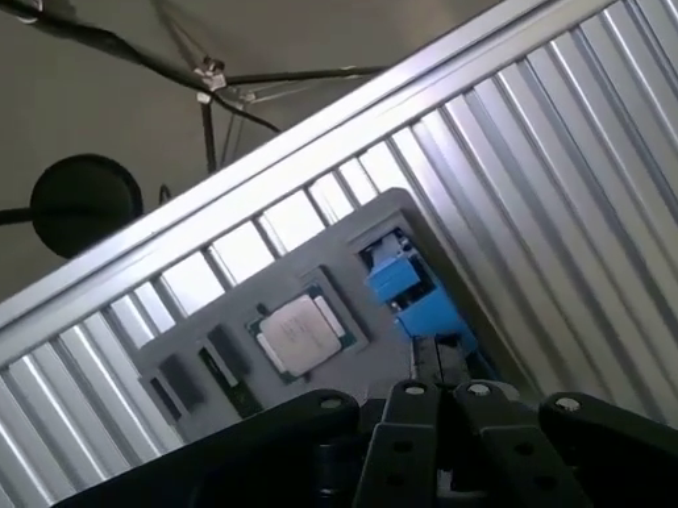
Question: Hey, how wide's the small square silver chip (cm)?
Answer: 5.0 cm

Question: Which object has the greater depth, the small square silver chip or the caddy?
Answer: the small square silver chip

